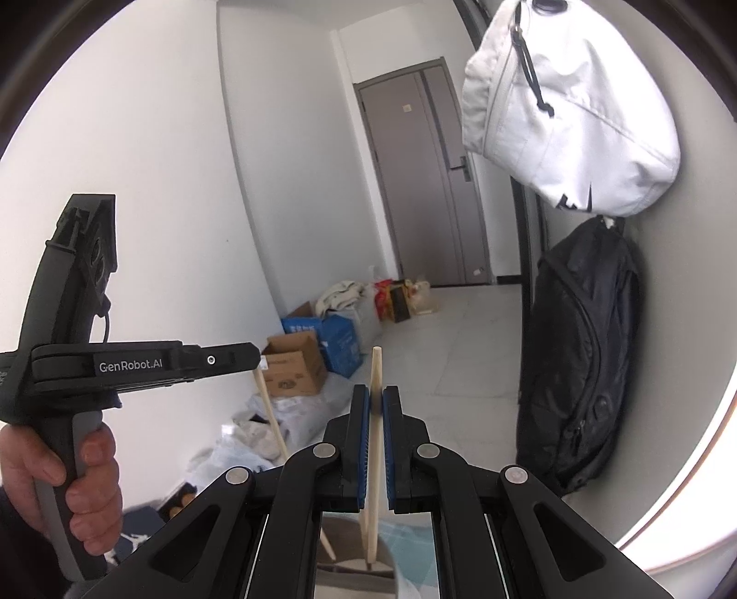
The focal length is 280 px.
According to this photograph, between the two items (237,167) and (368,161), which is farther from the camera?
(368,161)

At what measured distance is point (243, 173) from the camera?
112.8 centimetres

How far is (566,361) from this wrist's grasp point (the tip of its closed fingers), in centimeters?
26.4

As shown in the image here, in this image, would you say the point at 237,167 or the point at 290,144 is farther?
the point at 290,144

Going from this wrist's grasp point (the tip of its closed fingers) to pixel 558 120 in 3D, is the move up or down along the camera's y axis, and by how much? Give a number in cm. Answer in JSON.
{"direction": "up", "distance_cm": 20.4}

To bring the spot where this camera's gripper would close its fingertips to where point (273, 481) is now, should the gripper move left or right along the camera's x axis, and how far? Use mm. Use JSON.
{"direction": "left", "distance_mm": 31}

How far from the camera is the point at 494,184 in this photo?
1861 millimetres

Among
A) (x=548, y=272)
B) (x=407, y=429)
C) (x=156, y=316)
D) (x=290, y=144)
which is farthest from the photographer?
(x=290, y=144)

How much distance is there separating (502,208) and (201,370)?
89.23 inches

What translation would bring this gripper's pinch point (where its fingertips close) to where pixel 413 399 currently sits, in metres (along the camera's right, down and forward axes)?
(0.157, 0.311, 1.059)

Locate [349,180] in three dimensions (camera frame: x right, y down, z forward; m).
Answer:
(-0.208, -1.047, 1.971)

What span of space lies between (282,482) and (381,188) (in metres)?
2.460

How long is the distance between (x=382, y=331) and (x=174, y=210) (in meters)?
1.324

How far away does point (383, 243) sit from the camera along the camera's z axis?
7.955ft

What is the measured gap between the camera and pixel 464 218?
82.78 inches

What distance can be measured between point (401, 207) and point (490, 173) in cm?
80.5

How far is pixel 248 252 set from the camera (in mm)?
1171

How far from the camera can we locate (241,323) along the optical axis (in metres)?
1.144

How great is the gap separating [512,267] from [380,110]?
67.33 inches

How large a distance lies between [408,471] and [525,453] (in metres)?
0.446

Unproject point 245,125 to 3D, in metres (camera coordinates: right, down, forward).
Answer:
(-0.672, -0.987, 1.082)

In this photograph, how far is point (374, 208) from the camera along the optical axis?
7.537ft

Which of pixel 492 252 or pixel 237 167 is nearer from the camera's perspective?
pixel 237 167

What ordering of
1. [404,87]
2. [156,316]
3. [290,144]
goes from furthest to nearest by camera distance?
[404,87] > [290,144] > [156,316]

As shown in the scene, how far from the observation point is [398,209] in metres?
2.299

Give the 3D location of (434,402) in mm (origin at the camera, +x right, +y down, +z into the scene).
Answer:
(238, 348, 1144)

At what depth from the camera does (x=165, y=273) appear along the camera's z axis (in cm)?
81.7
